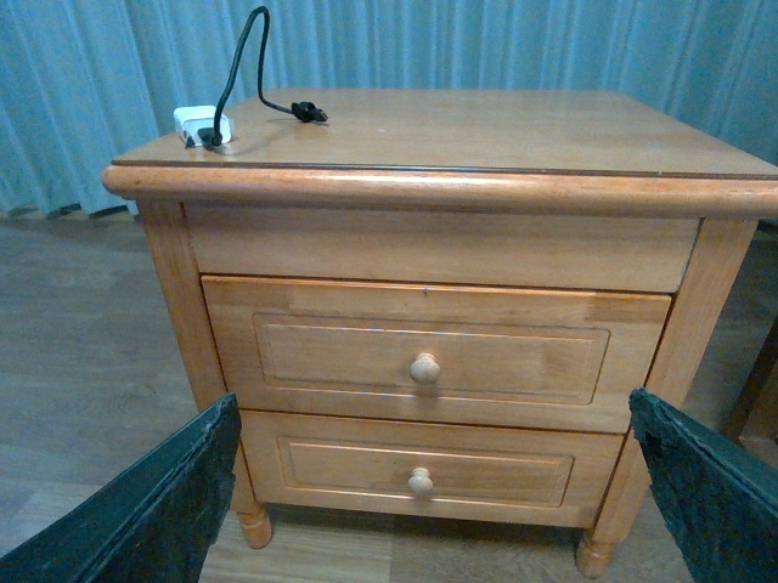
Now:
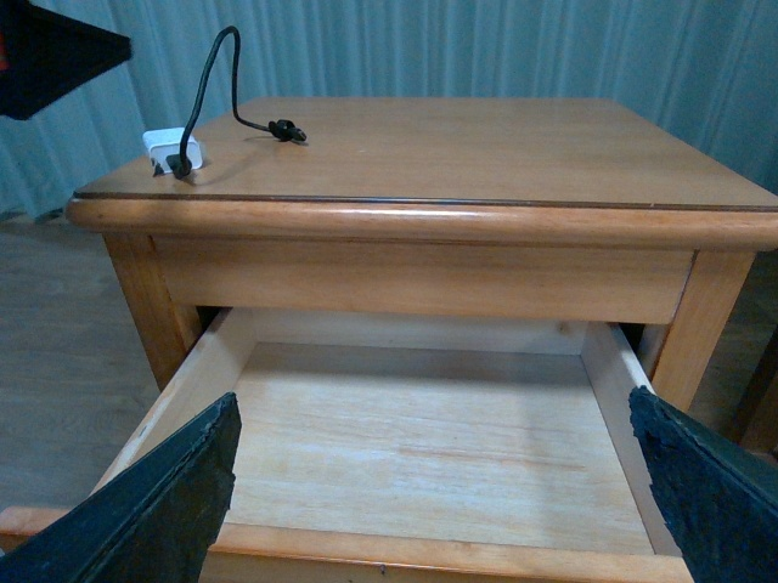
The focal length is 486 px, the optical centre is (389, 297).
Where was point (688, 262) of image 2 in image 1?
[694, 230]
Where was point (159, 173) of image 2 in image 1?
[191, 145]
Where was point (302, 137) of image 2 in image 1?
[323, 118]
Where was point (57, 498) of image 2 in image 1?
[73, 477]
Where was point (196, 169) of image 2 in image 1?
[225, 143]
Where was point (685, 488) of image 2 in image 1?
on the gripper
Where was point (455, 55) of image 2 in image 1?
[462, 53]
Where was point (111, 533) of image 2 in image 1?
on the gripper
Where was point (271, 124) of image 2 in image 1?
[294, 106]
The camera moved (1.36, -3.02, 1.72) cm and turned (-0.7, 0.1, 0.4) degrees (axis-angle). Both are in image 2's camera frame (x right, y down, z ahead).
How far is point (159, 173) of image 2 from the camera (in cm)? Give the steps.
In image 1: (191, 145)
Lens distortion: small
With the camera's turn undone = (191, 145) rotated by (0.7, -0.1, -0.4) degrees = (188, 140)
Parallax in y = 140 - 173 = -33 px
Pixels from centre = 140 - 297 = -157 px
Depth = (focal length * move down - pixels from centre * move ahead) / parallax = (486 * (-3.02) - (-157) * 1.72) / (-33) = (-1467.72 - (-270.04)) / (-33) = -1197.68 / (-33) = 36.3 cm
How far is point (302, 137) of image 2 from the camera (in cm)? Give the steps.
In image 1: (323, 118)
Lens distortion: small
With the camera's turn undone = (323, 118) rotated by (0.7, -0.1, -0.4) degrees = (321, 112)
Parallax in y = 112 - 137 = -25 px
Pixels from centre = 112 - 297 = -185 px
Depth = (focal length * move down - pixels from centre * move ahead) / parallax = (486 * (-3.02) - (-185) * 1.72) / (-25) = (-1467.72 - (-318.2)) / (-25) = -1149.52 / (-25) = 46.0 cm
